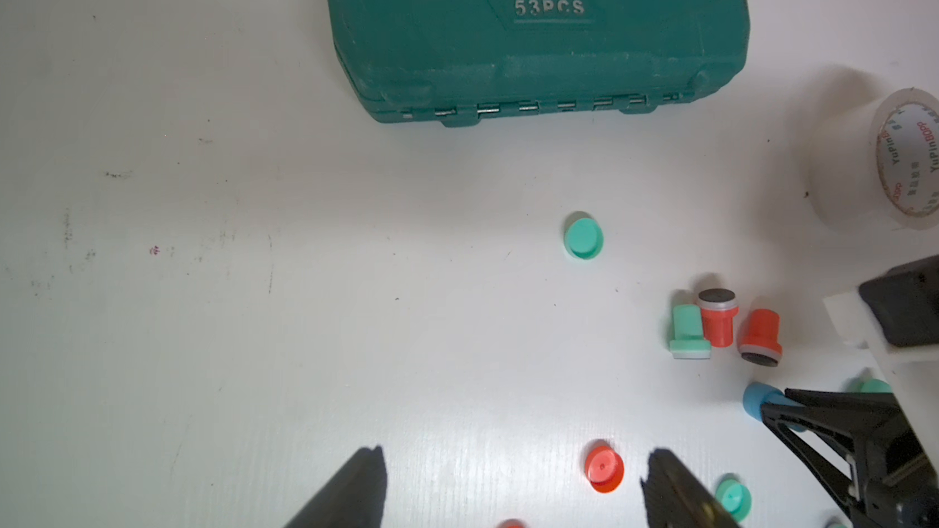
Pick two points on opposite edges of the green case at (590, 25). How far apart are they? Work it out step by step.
Physical size ≈ 23.8 cm
Endpoints: (332, 25), (748, 25)
Apparent size = 748 − 332 = 416 px
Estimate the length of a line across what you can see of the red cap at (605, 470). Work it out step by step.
Physical size ≈ 2.9 cm
Endpoints: (592, 450), (617, 487)
Apparent size = √((617 − 592)² + (487 − 450)²) = 45 px
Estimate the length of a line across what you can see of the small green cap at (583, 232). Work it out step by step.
Physical size ≈ 2.7 cm
Endpoints: (583, 217), (583, 259)
Apparent size = 259 − 217 = 42 px
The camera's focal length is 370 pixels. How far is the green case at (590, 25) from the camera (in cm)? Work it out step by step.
Depth = focal length × physical size ÷ apparent size = 370 × 23.8 ÷ 416 = 21.2 cm
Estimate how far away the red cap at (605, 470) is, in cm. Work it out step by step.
Depth = focal length × physical size ÷ apparent size = 370 × 2.9 ÷ 45 = 23.8 cm
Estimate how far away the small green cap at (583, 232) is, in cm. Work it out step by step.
Depth = focal length × physical size ÷ apparent size = 370 × 2.7 ÷ 42 = 23.8 cm
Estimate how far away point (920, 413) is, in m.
0.177
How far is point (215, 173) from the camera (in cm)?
20.9
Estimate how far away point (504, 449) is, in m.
0.242
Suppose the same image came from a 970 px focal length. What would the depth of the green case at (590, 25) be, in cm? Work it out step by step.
Depth = focal length × physical size ÷ apparent size = 970 × 23.8 ÷ 416 = 55.5 cm
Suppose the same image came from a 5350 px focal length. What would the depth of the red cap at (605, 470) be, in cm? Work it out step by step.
Depth = focal length × physical size ÷ apparent size = 5350 × 2.9 ÷ 45 = 344.8 cm
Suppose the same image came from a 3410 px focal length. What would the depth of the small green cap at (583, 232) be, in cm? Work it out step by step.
Depth = focal length × physical size ÷ apparent size = 3410 × 2.7 ÷ 42 = 219.2 cm
